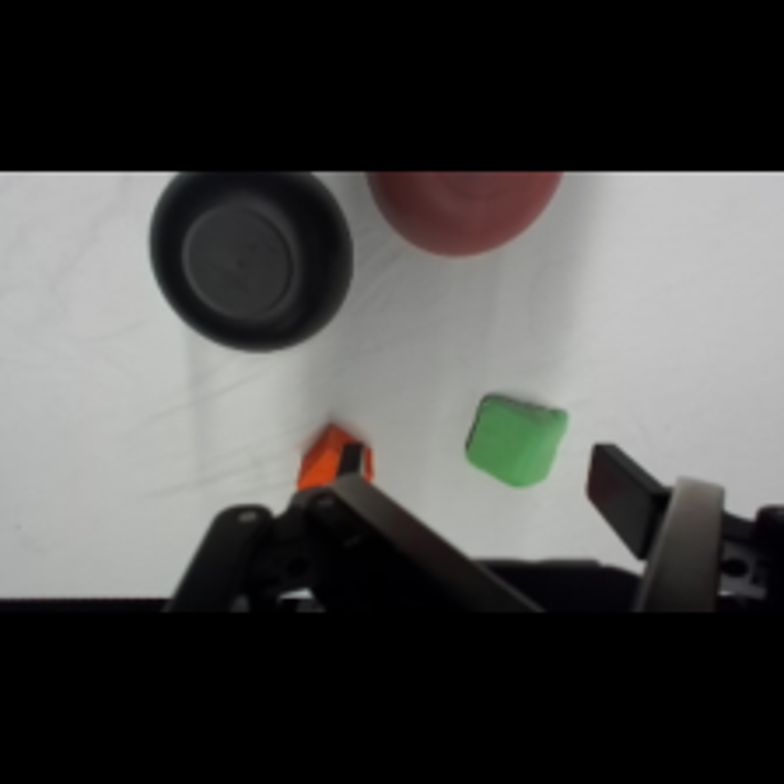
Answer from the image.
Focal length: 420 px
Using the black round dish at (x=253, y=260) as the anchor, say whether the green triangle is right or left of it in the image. right
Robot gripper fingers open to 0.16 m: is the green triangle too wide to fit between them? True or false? false
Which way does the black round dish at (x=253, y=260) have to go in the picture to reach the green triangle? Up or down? down
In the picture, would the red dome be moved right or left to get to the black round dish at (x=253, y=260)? left
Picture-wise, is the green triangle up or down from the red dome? down
